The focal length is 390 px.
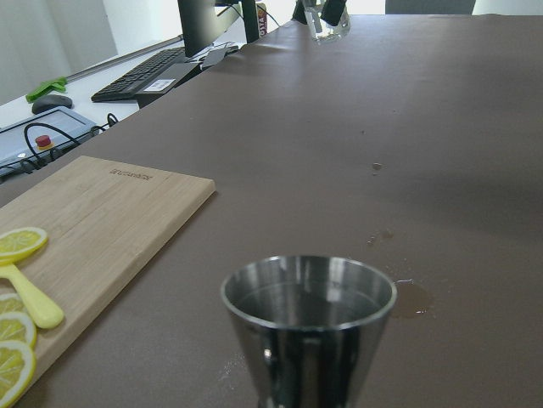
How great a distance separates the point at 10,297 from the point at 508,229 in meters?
0.495

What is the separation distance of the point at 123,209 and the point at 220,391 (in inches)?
10.32

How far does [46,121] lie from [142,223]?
69.6cm

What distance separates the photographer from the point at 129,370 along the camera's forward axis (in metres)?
0.320

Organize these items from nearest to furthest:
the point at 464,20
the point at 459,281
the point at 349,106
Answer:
the point at 459,281
the point at 349,106
the point at 464,20

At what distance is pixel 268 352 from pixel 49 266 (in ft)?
1.240

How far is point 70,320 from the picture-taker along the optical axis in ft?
1.131

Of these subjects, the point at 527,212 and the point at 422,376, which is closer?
the point at 422,376

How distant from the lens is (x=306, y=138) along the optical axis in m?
0.612

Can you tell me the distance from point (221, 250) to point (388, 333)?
18.9cm

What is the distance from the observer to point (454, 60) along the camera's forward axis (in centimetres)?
82.8

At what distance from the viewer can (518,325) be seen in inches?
12.52

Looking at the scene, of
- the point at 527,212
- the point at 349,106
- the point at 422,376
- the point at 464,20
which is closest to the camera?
the point at 422,376

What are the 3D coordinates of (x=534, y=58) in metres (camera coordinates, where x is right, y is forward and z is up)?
(0.535, 0.800, 0.302)

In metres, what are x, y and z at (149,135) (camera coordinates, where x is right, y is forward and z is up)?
(-0.209, 0.674, 0.121)

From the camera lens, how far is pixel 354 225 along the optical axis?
43.8 cm

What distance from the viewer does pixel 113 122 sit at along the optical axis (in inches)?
31.88

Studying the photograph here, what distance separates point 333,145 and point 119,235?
324 millimetres

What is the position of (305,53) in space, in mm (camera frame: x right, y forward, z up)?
(81, 970, 374)

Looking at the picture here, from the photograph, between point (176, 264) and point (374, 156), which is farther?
point (374, 156)

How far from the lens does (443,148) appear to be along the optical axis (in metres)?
0.550

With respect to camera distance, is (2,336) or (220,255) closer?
(2,336)

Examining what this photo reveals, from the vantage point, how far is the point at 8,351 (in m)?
0.314
